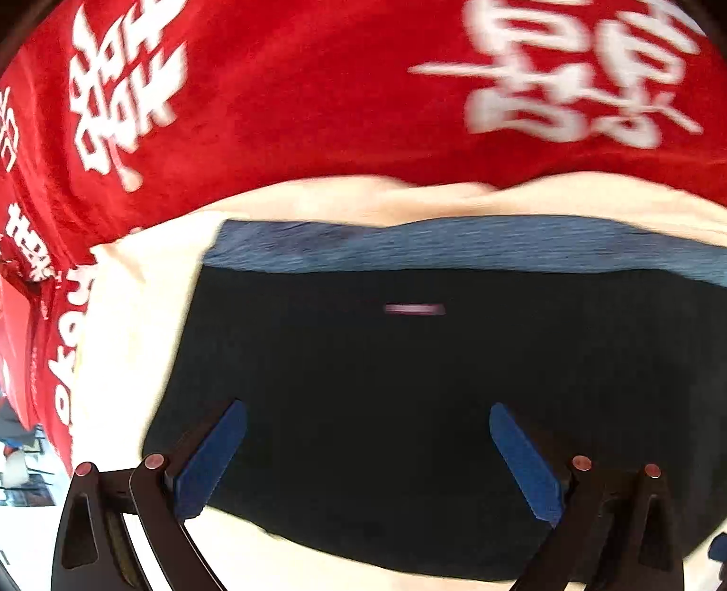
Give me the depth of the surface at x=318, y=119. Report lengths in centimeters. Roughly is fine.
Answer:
~15 cm
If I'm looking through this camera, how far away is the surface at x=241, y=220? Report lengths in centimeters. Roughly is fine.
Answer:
~21 cm
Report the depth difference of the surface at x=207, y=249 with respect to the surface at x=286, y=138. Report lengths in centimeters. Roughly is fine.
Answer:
~4 cm
